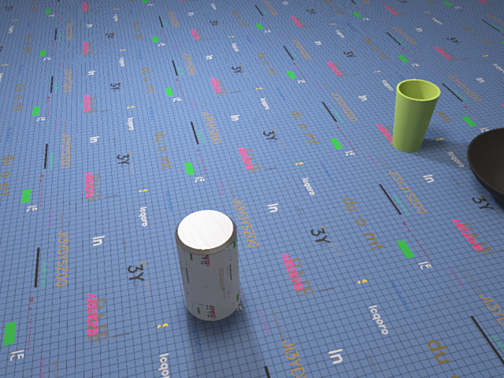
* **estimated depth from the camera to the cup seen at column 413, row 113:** 79.1 cm
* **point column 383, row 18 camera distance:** 126.1 cm
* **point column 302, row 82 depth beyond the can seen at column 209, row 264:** 49.4 cm
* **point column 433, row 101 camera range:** 78.0 cm
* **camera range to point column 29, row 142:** 88.9 cm
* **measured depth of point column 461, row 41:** 115.7 cm
